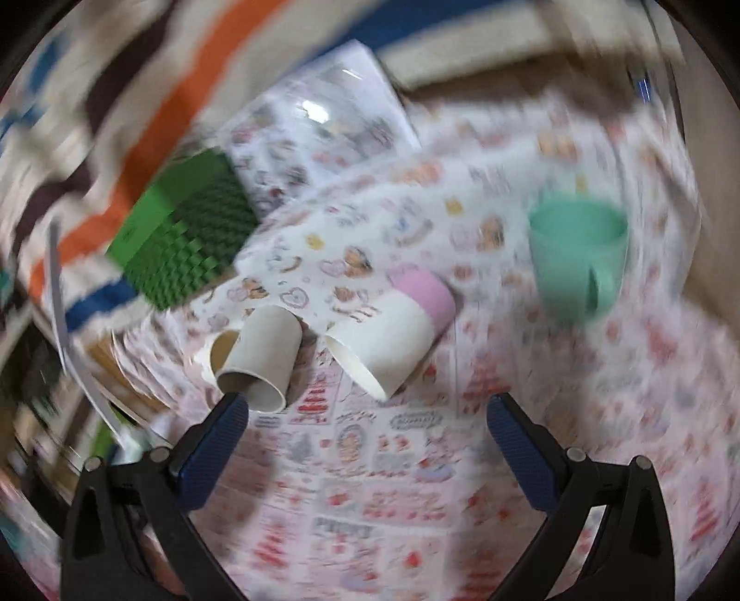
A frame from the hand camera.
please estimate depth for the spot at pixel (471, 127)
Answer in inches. 9.8 inches
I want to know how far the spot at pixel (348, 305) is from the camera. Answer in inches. 12.6 inches
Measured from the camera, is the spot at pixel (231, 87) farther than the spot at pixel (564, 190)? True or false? true
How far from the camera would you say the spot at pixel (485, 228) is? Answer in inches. 9.1 inches
